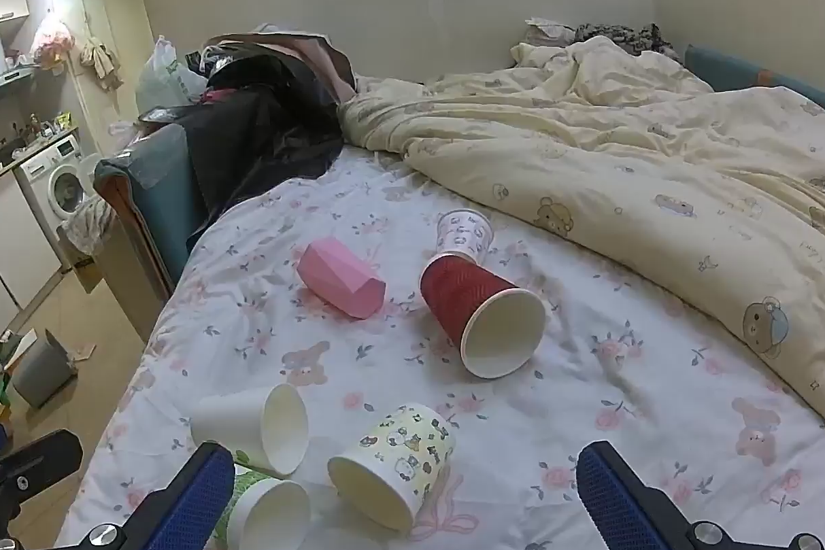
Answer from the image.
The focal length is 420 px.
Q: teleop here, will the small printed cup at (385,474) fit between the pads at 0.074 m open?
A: Yep.
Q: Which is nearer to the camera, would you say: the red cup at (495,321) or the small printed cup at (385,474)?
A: That's the small printed cup.
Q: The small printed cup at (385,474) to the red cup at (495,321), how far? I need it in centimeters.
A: Roughly 16.6 cm in a straight line.
